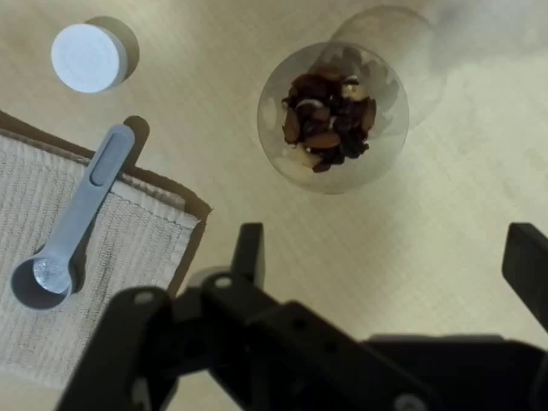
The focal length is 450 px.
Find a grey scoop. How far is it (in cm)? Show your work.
Location: (85, 204)
Opposite edges: (27, 306), (125, 162)
Size in pixels = √((125 − 27)² + (306 − 162)²) = 174 px
True size ≈ 13.0 cm
Depth = focal length × true size ÷ size in pixels = 450 × 13.0 ÷ 174 = 33.6 cm
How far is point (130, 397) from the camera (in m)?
0.079
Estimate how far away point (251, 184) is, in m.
0.339
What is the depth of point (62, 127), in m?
0.322
